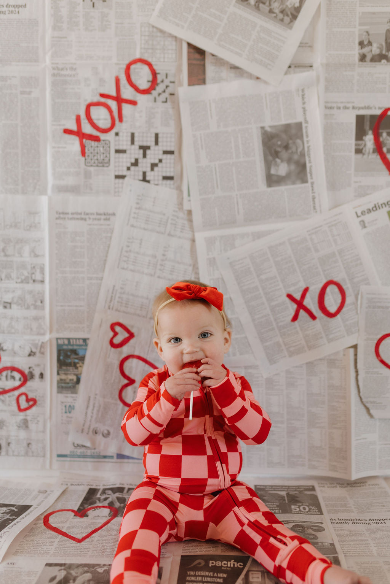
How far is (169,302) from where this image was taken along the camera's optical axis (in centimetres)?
83

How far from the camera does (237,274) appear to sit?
106 cm

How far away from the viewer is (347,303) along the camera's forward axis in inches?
41.6

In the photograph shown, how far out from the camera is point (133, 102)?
1037 millimetres

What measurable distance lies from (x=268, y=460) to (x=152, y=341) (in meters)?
0.43

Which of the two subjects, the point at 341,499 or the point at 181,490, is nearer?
the point at 181,490

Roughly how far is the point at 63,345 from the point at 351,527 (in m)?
0.78

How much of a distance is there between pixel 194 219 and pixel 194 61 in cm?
38

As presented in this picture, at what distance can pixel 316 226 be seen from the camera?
3.44ft

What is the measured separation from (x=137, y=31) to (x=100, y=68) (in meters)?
0.12

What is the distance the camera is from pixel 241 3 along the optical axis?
1.00 m

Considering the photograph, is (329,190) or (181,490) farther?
(329,190)

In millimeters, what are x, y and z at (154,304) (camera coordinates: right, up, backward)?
(-89, -27, -931)

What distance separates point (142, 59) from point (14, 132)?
37 centimetres

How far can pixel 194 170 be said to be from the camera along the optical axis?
1.05m

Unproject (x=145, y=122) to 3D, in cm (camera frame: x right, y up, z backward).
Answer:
(-12, 42, -104)

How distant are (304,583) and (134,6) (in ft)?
4.04

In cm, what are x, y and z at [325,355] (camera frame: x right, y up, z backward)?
(33, -16, -106)

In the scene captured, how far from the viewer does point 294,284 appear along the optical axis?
1062 millimetres

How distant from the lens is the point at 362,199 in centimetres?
104
